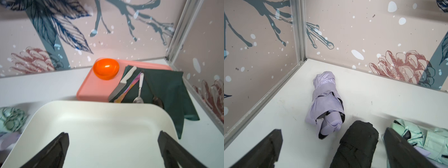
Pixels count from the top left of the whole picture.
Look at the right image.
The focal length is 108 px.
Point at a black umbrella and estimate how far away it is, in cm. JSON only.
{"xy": [356, 145], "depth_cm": 20.9}
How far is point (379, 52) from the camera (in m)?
0.465
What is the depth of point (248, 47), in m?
0.300
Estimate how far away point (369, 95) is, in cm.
37.1
